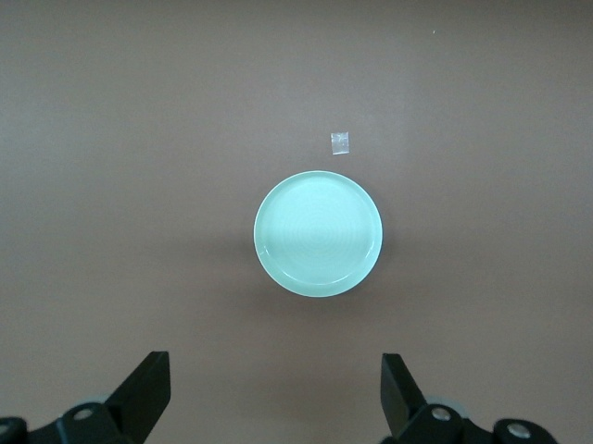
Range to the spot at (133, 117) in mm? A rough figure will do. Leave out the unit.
527
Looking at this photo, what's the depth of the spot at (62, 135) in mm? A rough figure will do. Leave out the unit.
538
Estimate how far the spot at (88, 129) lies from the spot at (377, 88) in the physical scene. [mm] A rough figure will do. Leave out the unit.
429
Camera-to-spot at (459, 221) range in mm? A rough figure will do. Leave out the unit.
516
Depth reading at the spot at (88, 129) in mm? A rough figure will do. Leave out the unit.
534
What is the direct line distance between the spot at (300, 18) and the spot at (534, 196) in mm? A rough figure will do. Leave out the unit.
411
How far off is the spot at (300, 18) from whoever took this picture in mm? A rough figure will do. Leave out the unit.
493
